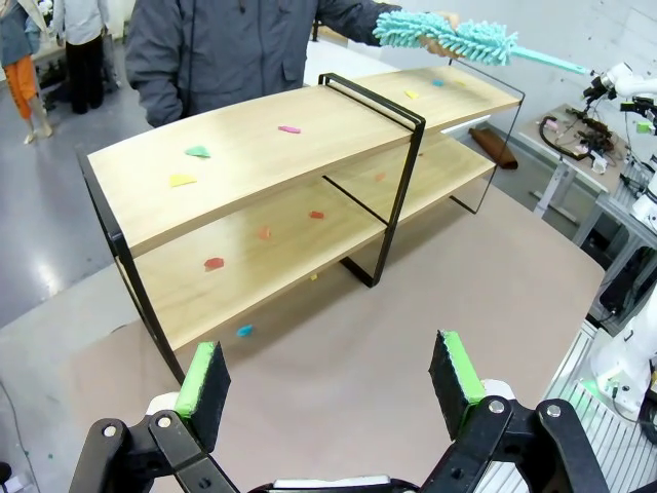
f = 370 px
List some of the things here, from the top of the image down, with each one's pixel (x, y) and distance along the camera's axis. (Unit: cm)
- green paper scrap: [200, 151], 40.8 cm
- yellow paper scrap: [176, 180], 36.9 cm
- wooden shelf: [162, 185], 36.1 cm
- red paper scrap: [211, 264], 52.4 cm
- wooden shelf: [197, 282], 49.8 cm

